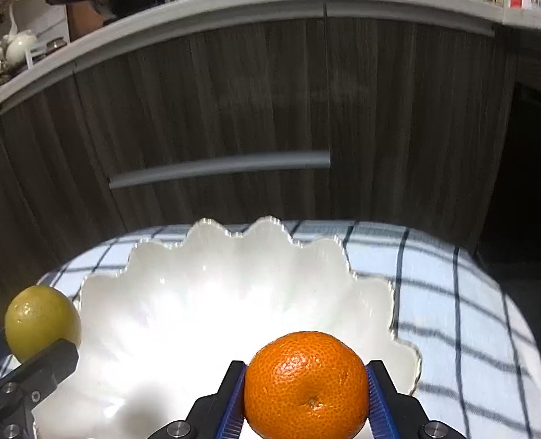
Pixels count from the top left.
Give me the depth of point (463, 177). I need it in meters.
about 0.678 meters
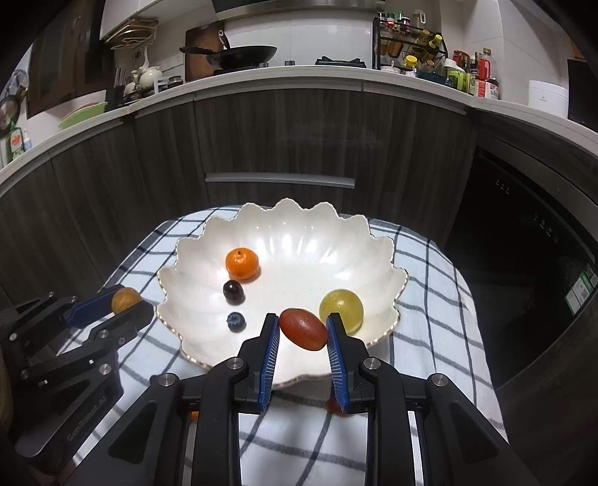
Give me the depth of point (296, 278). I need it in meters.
about 0.314 meters
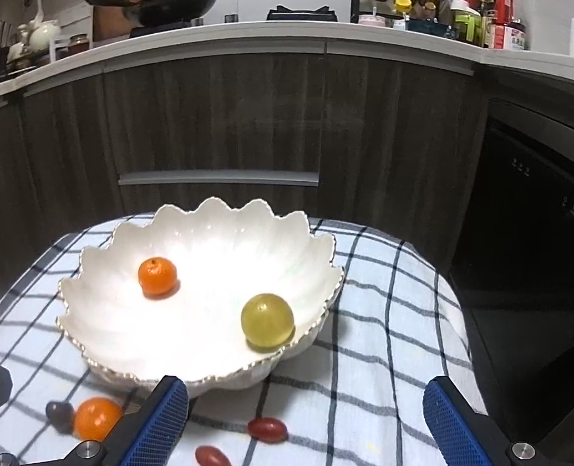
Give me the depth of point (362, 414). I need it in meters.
about 0.237 meters
